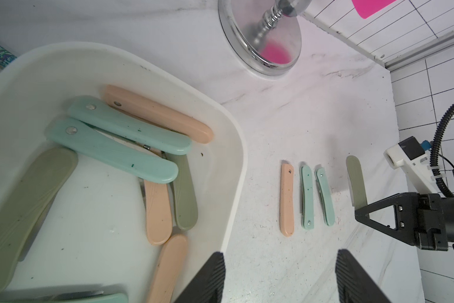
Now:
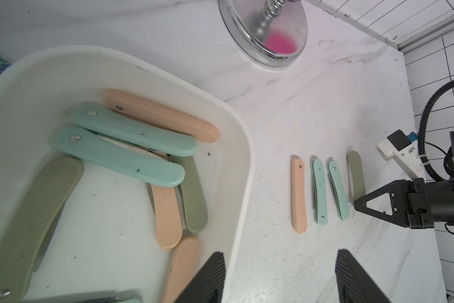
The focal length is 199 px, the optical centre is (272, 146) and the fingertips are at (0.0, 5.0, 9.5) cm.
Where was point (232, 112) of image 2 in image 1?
[228, 115]
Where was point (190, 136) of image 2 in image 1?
[185, 136]
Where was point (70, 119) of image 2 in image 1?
[68, 112]
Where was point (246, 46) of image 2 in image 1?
[243, 54]
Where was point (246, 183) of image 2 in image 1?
[237, 183]
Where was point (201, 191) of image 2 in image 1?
[192, 189]
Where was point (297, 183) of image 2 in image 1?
[286, 187]
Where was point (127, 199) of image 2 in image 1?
[119, 194]
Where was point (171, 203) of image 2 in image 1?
[162, 200]
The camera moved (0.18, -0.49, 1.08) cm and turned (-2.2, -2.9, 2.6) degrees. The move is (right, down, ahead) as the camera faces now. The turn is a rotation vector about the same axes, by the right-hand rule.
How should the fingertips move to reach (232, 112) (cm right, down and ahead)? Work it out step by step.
In image 1: (228, 115)
Lens distortion: small
Corrected for the turn = (228, 115) rotated by (2.2, 2.9, -2.6) degrees = (237, 109)
Disparity in x = 237 - 232 = 5 px, too small to triangulate
Depth by eye ≈ 18.4 cm
Right of the camera ≈ -3.7 cm
Down from the camera ≈ -2.9 cm
Offset = (right, down, depth) - fingertips = (-3.7, -2.9, 18.4) - (0.0, 5.0, 9.5) = (-3.7, -7.9, 8.9) cm
Between the fingers? no
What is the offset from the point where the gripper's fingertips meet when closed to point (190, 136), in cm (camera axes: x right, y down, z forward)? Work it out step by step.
In image 1: (185, 136)
Lens distortion: small
Corrected for the turn = (185, 136) rotated by (2.2, 2.9, -2.6) degrees = (196, 132)
Disparity in x = 196 - 190 = 6 px, too small to triangulate
Depth by eye ≈ 20.0 cm
Right of the camera = (x - centre x) × depth / focal length = (190 - 272) × 20.0 / 199 = -8.2 cm
Down from the camera = (y - centre y) × depth / focal length = (136 - 146) × 20.0 / 199 = -1.0 cm
Offset = (right, down, depth) - fingertips = (-8.2, -1.0, 20.0) - (0.0, 5.0, 9.5) = (-8.2, -6.0, 10.5) cm
Between the fingers? no
